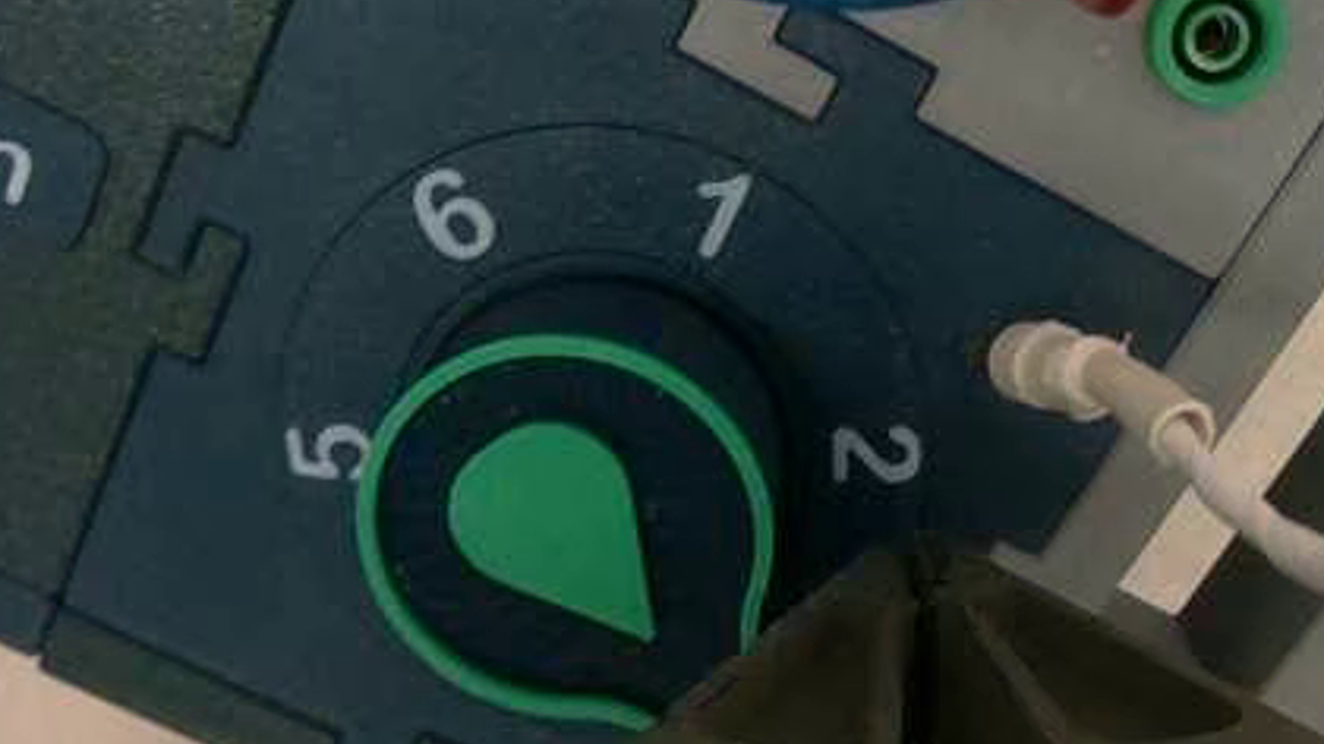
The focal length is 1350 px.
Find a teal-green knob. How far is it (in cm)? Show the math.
Location: (572, 531)
Opposite edges: (567, 285), (567, 720)
Size in the image = 720 - 285 = 435 px
Physical size: about 4.4 cm
Depth = focal length * physical size / size in the image = 1350 * 4.4 / 435 = 13.7 cm
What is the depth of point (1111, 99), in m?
0.137
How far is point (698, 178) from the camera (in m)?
0.141
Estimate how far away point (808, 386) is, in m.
0.148
